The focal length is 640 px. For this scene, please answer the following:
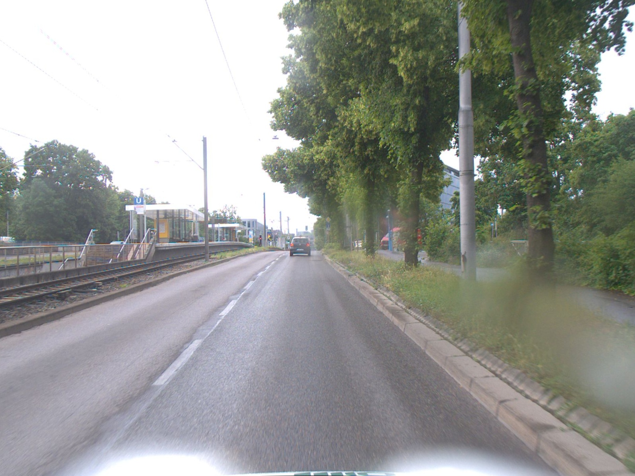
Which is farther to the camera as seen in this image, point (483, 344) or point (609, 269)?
point (609, 269)

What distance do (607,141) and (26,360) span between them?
45.4 metres

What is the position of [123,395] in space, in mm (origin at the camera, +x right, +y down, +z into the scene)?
(-1946, 1504, 6405)

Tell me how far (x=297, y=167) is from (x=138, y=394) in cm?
4369

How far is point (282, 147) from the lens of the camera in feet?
167

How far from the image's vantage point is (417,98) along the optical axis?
17741 millimetres

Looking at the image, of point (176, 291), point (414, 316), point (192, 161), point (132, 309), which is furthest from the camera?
point (192, 161)

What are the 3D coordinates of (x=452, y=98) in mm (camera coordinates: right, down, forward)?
(3982, -3908, 18922)

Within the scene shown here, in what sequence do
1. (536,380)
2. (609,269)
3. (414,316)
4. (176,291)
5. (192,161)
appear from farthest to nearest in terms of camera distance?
(192,161), (176,291), (609,269), (414,316), (536,380)

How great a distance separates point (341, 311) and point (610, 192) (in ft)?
111

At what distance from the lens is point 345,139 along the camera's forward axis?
28.6 m

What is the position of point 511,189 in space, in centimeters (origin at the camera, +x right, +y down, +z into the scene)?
(1939, -469, 6417)

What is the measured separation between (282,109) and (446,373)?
24382mm

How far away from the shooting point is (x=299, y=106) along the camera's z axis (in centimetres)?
3069

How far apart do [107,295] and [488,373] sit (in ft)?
37.9

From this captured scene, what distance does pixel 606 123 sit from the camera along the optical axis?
47854 millimetres

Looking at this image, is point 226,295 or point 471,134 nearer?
point 471,134

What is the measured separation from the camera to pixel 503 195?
6268cm

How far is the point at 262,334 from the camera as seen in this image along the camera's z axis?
10.4 meters

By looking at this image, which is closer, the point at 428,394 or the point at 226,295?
the point at 428,394

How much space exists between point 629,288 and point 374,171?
16177 mm

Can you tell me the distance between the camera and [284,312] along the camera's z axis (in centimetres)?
1313

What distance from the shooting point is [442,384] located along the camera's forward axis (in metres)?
6.90
